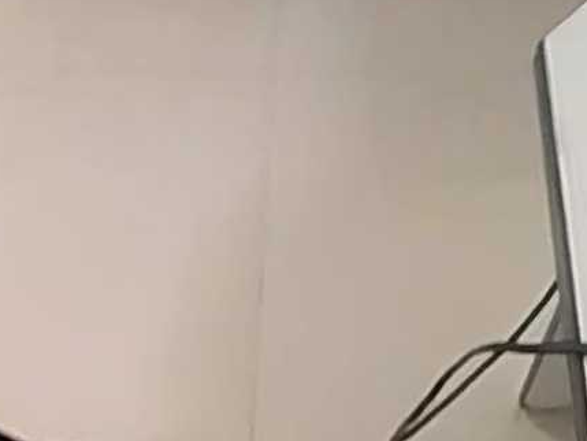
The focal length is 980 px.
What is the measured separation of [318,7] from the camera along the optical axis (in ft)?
5.306

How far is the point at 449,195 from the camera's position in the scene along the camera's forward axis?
1540 mm

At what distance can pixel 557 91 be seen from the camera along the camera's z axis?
0.502m

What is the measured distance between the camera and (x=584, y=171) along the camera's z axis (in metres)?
0.490

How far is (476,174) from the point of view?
5.004ft

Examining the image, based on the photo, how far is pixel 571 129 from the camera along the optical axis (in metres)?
0.495

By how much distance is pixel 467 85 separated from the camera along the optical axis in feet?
4.864

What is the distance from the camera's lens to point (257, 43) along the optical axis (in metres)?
1.663

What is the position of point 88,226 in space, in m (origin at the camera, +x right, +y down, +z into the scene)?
(-0.340, 0.006, 1.730)

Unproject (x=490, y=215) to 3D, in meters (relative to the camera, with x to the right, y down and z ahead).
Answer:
(0.311, -0.007, 1.537)

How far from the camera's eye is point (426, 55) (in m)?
1.515

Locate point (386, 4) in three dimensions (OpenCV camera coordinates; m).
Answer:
(0.152, -0.356, 1.594)
